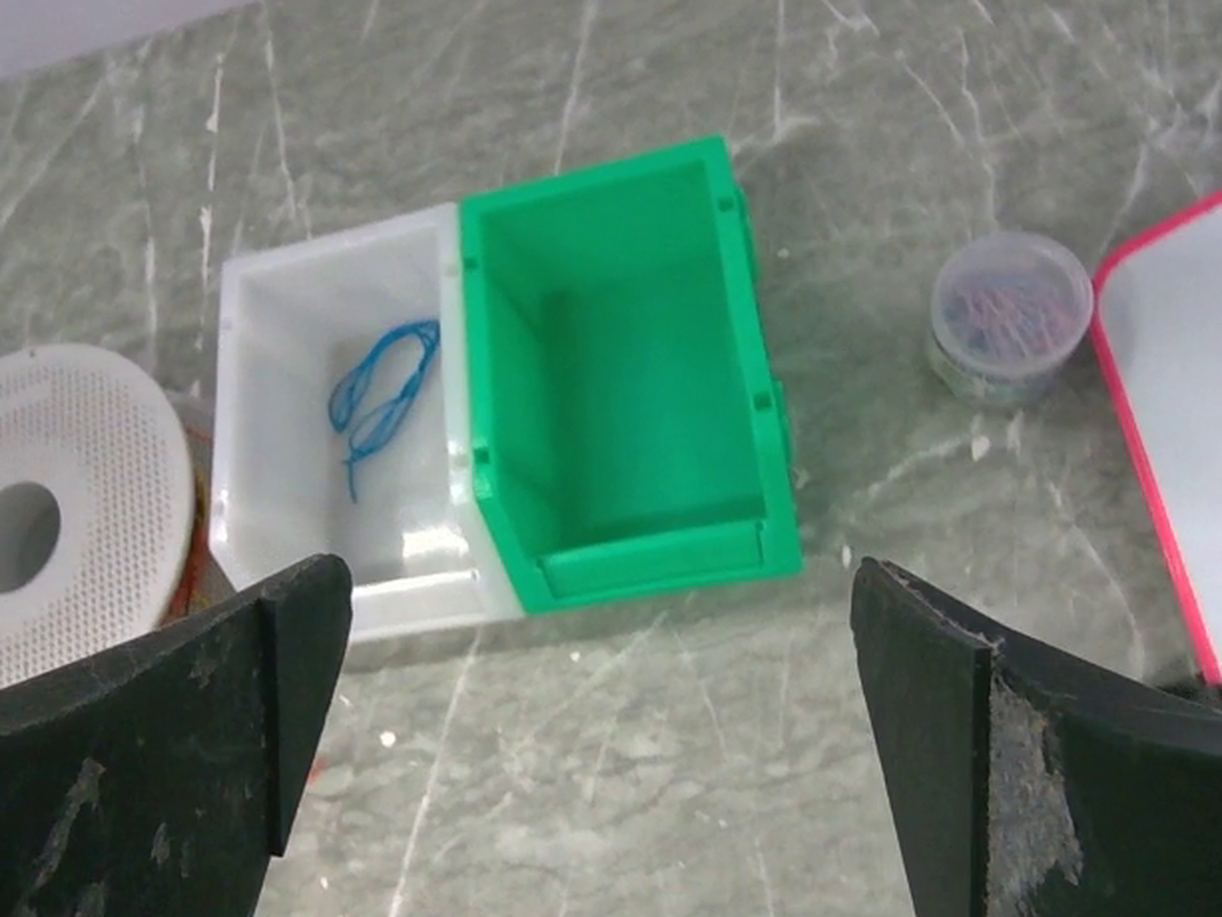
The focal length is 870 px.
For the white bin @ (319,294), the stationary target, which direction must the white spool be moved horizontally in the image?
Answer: right
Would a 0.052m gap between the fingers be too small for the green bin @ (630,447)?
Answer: yes
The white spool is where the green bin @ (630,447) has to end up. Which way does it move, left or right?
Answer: left
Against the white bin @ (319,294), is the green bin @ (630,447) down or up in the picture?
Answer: down
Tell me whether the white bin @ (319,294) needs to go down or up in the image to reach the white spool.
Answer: down
